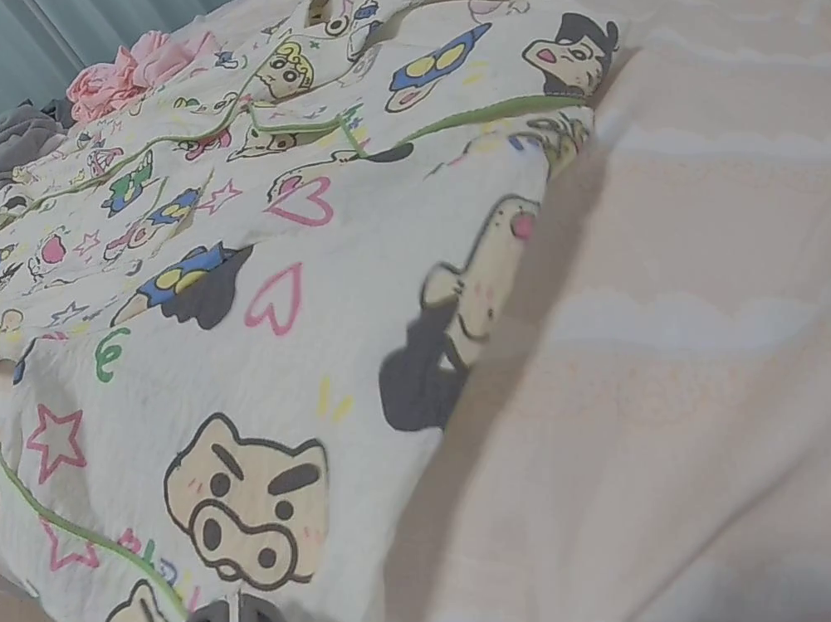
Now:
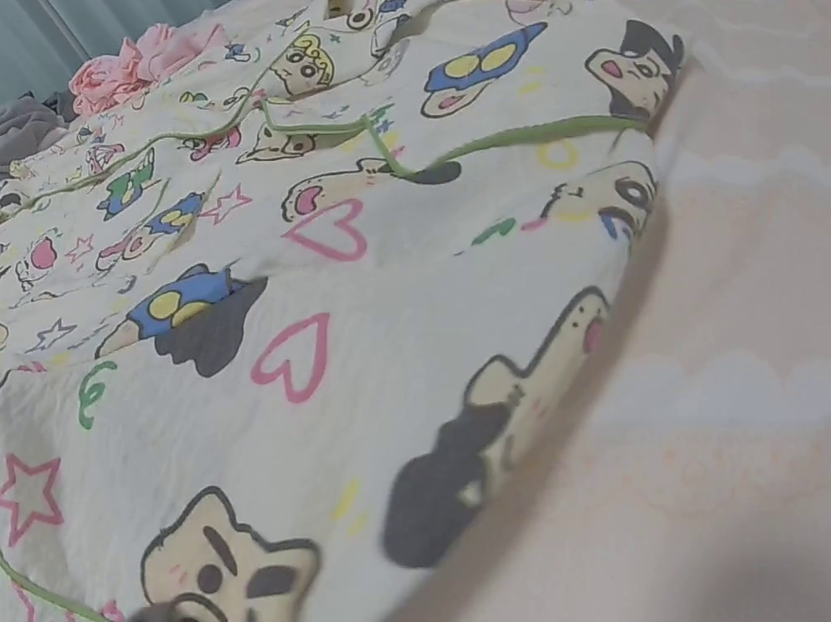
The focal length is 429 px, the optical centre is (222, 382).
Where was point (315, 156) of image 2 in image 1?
[295, 151]
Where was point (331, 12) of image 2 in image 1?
[312, 19]
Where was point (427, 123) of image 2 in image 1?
[390, 117]
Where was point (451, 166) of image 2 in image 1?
[406, 146]
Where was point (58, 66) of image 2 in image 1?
[54, 76]
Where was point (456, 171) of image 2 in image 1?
[409, 149]
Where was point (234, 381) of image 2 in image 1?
[230, 329]
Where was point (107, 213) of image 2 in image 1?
[111, 210]
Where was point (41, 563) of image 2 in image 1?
[67, 499]
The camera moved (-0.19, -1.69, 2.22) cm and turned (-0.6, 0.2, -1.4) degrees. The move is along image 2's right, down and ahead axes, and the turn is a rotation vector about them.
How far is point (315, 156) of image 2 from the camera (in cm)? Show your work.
In image 1: (295, 151)
Lens distortion: too large to triangulate
Estimated depth ≈ 16.9 cm
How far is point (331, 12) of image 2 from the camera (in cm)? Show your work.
In image 1: (312, 19)
Lens distortion: too large to triangulate
Estimated depth ≈ 23.0 cm
